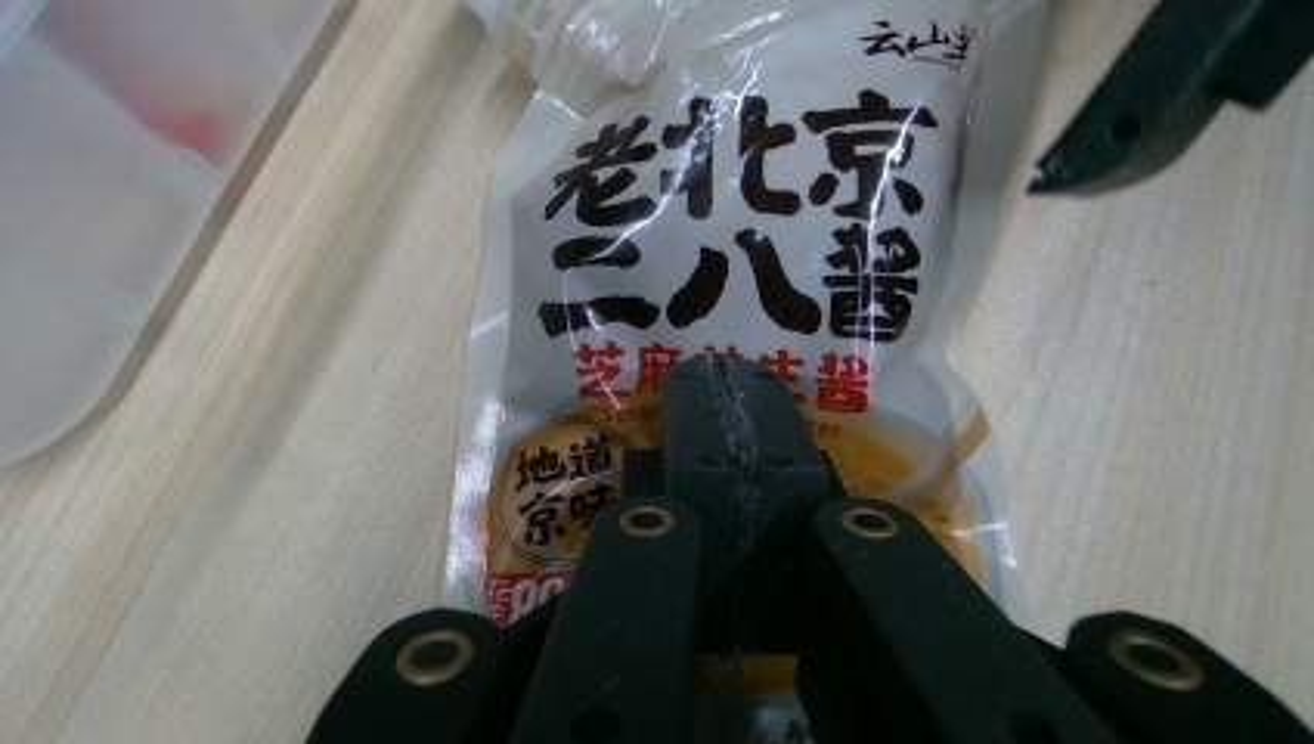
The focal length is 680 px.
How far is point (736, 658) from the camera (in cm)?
7.3
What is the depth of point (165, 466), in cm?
11.5
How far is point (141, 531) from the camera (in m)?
0.11
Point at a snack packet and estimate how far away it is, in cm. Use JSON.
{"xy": [723, 199], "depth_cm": 9.9}
